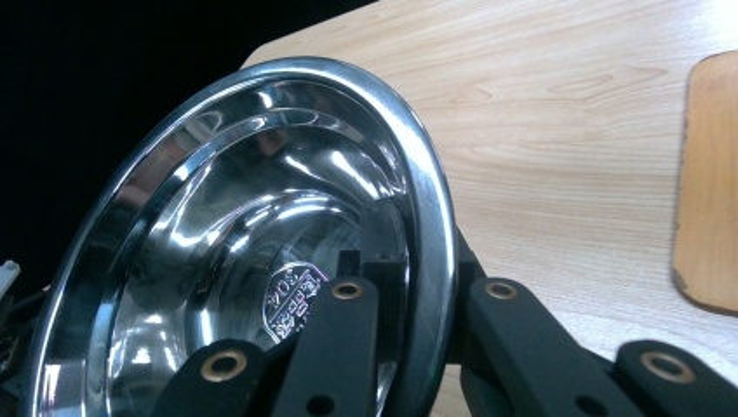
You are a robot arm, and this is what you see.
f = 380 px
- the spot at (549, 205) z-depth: 20.0 cm
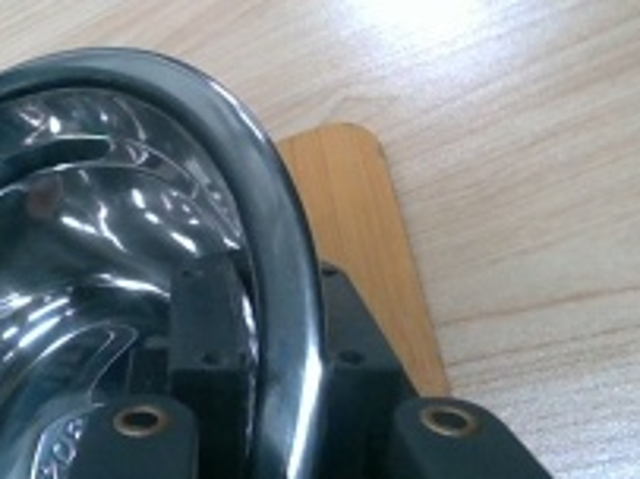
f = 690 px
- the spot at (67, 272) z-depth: 15.2 cm
